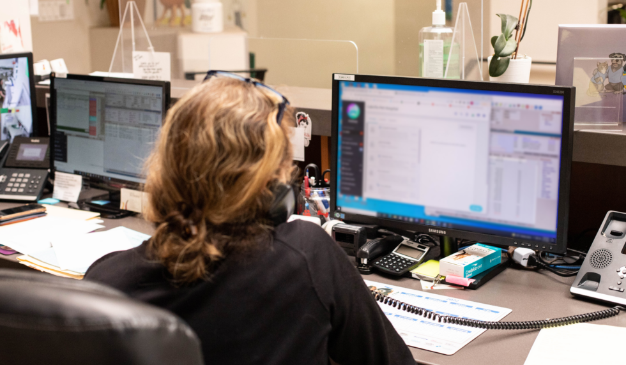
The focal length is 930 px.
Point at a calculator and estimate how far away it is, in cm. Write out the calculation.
Location: (402, 258)
Opposite edges: (377, 268), (429, 247)
Apparent span = √((429 - 377)² + (268 - 247)²) = 56 px
Physical span ≈ 12.2 cm
Depth = focal length · physical span / apparent span = 930 · 12.2 / 56 = 202.6 cm
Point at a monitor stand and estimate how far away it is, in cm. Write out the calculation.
Location: (102, 203)
Opposite edges: (79, 195), (133, 214)
Apparent span = √((133 - 79)² + (214 - 195)²) = 57 px
Physical span ≈ 15.4 cm
Depth = focal length · physical span / apparent span = 930 · 15.4 / 57 = 251.3 cm
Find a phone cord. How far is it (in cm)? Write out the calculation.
Location: (496, 323)
Opposite edges: (374, 297), (617, 314)
Apparent span = √((617 - 374)² + (314 - 297)²) = 244 px
Physical span ≈ 45.7 cm
Depth = focal length · physical span / apparent span = 930 · 45.7 / 244 = 174.2 cm
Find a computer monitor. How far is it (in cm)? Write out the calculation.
Location: (453, 158)
Opposite edges: (333, 139), (568, 175)
Apparent span = √((568 - 333)² + (175 - 139)²) = 238 px
Physical span ≈ 50.0 cm
Depth = focal length · physical span / apparent span = 930 · 50.0 / 238 = 195.4 cm
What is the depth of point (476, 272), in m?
1.92
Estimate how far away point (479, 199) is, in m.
1.94
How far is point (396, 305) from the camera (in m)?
1.81
